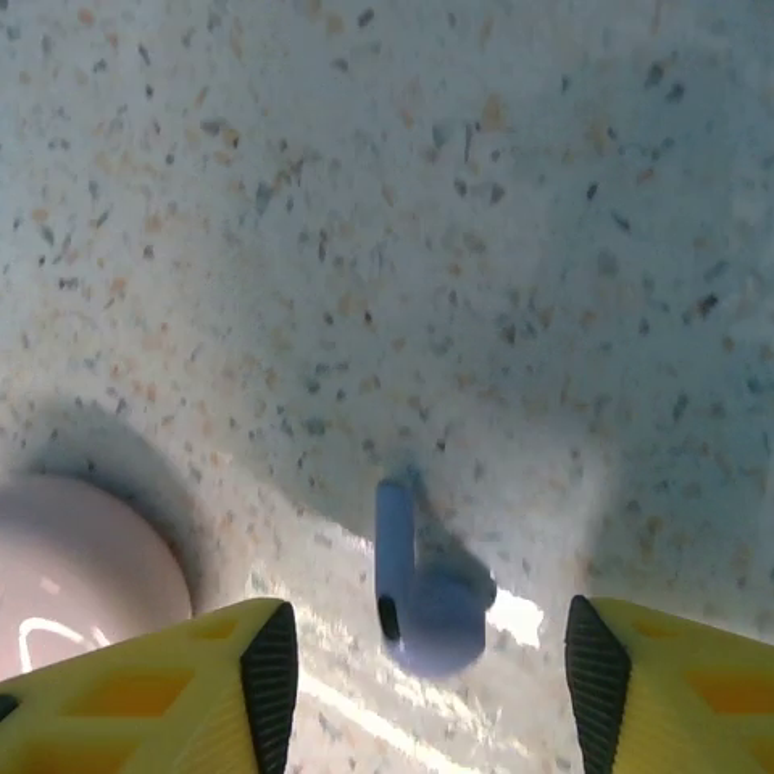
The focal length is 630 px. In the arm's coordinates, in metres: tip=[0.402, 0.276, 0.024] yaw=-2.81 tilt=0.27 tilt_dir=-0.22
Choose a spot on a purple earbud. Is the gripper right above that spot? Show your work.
Purple earbud: at (420, 582)
Going straight down, the gripper lands at: (434, 617)
Offset right in the picture ≈ -0.004 m
Offset up in the picture ≈ 0.001 m
Picture right, in the arm's axes = (cos(yaw), sin(yaw)) = (cos(-2.81), sin(-2.81)) = (-0.946, -0.326)
Picture up, in the arm's axes = (-sin(yaw), cos(yaw)) = (0.326, -0.946)
Move = offset right × picture right + offset up × picture up = -0.004 × (-0.946, -0.326) + 0.001 × (0.326, -0.946) = (0.004, 0.000) m
Goal = tip + move = (0.402, 0.276) + (0.004, 0.000) = (0.406, 0.276) m
Distance to move = √(0.004² + 0.000²) = 0.004 m
Lined up (within 0.02 m)? 0.004 < 0.02, so yes
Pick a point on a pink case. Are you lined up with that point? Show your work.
Pink case: at (45, 574)
Going straight down, the gripper lands at: (434, 617)
Offset right in the picture ≈ -0.062 m
Offset up in the picture ≈ 0.003 m
Picture right, in the arm's axes = (cos(yaw), sin(yaw)) = (cos(-2.81), sin(-2.81)) = (-0.946, -0.326)
Picture up, in the arm's axes = (-sin(yaw), cos(yaw)) = (0.326, -0.946)
Move = offset right × picture right + offset up × picture up = -0.062 × (-0.946, -0.326) + 0.003 × (0.326, -0.946) = (0.060, 0.017) m
Goal = tip + move = (0.402, 0.276) + (0.060, 0.017) = (0.462, 0.293) m
Distance to move = √(0.060² + 0.017²) = 0.062 m
Lined up (within 0.02 m)? 0.062 ≥ 0.02, so no
